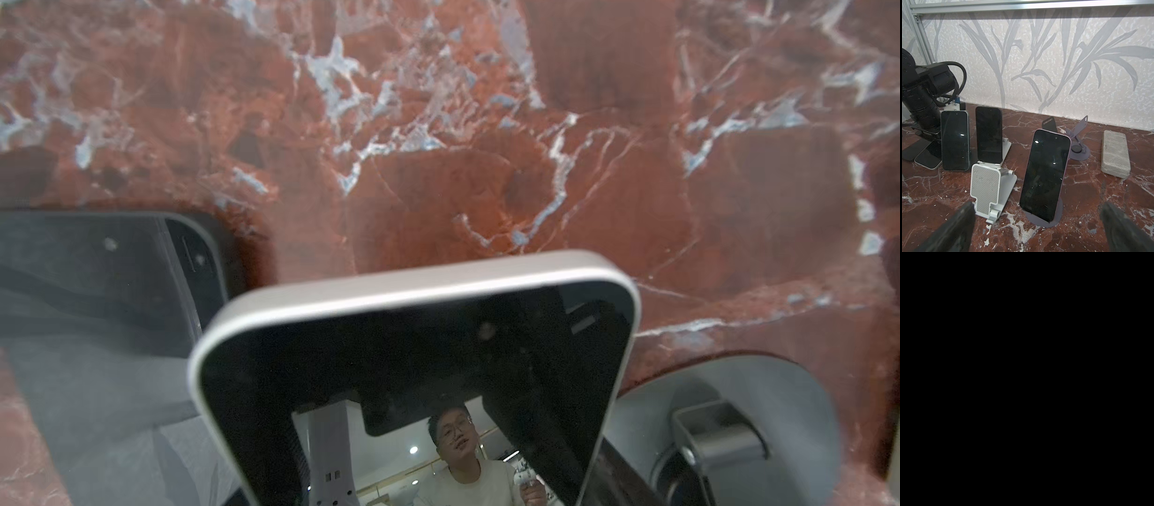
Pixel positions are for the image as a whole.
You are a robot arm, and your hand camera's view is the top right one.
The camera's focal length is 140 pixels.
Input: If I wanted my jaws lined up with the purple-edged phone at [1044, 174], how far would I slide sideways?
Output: right 12 millimeters
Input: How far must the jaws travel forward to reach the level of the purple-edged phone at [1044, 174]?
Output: 129 millimeters
